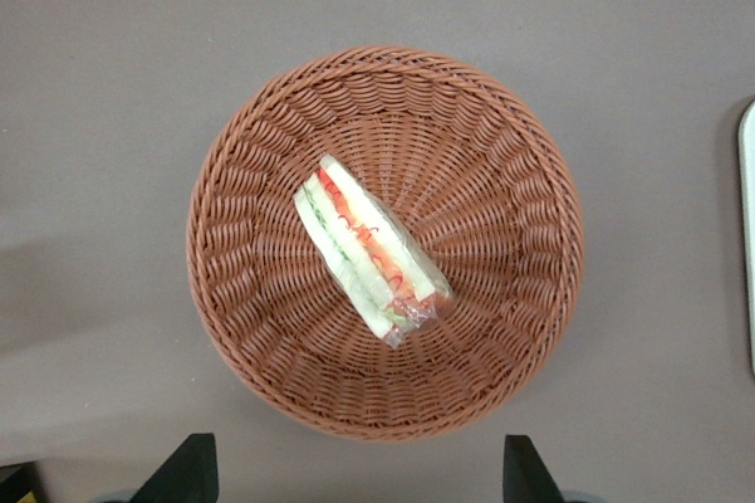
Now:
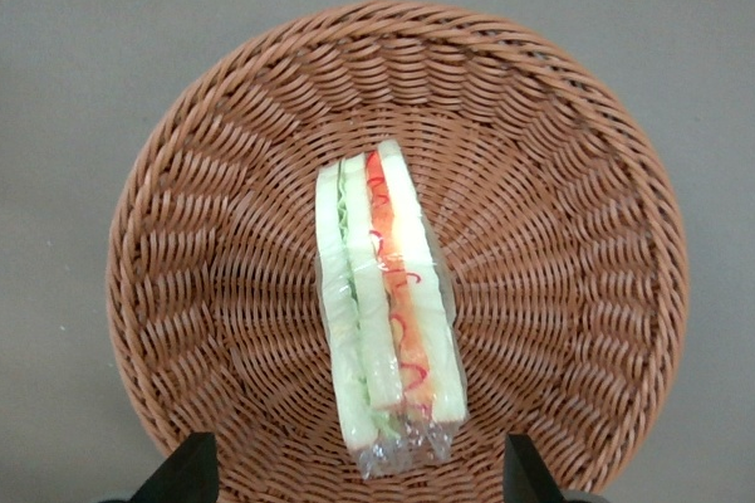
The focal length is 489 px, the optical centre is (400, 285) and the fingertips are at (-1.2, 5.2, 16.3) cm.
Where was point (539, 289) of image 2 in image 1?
[486, 227]
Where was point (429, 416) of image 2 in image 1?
[415, 298]
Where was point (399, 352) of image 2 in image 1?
[384, 275]
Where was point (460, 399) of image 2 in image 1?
[427, 283]
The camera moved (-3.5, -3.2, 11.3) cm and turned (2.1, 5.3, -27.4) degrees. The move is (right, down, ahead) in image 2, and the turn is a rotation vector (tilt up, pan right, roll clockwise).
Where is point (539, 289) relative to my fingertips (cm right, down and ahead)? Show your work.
Match in image 1: (486, 227)
Lens distortion: small
Without the rotation = (486, 227) rotated by (-2.1, -5.3, 27.4) degrees = (454, 280)
Shift in x = 454 - 539 = -85 px
Pixels from centre = 454 - 400 = 54 px
Depth = (focal length * move right - pixels from centre * move ahead) / shift = (489 * (-3.5) - 54 * 11.3) / (-85) = (-1711.5 - 610.2) / (-85) = -2321.7 / (-85) = 27.3 cm
Right of the camera = (x - centre x) * depth / focal length = (539 - 400) * 27.3 / 489 = 7.8 cm
Down from the camera = (y - centre y) * depth / focal length = (289 - 285) * 27.3 / 489 = 0.2 cm
From the fingertips = (right, down, depth) - fingertips = (7.8, 0.2, 27.3) - (-1.2, 5.2, 16.3) = (9.0, -5.0, 11.0) cm
If I closed now, would that point be between the fingertips? no
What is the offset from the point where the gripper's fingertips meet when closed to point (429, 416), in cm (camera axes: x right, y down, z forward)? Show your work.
Match in image 1: (415, 298)
Lens distortion: small
Without the rotation = (415, 298) rotated by (-2.1, -5.3, 27.4) degrees = (359, 310)
Shift in y = 310 - 416 = -106 px
Pixels from centre = 310 - 285 = 25 px
Depth = (focal length * move down - pixels from centre * move ahead) / shift = (489 * (-3.2) - 25 * 11.3) / (-106) = (-1564.8 - 282.5) / (-106) = -1847.3 / (-106) = 17.4 cm
Right of the camera = (x - centre x) * depth / focal length = (429 - 400) * 17.4 / 489 = 1.0 cm
Down from the camera = (y - centre y) * depth / focal length = (416 - 285) * 17.4 / 489 = 4.7 cm
From the fingertips = (right, down, depth) - fingertips = (1.0, 4.7, 17.4) - (-1.2, 5.2, 16.3) = (2.2, -0.5, 1.1) cm
If I closed now, would that point be between the fingertips? maybe
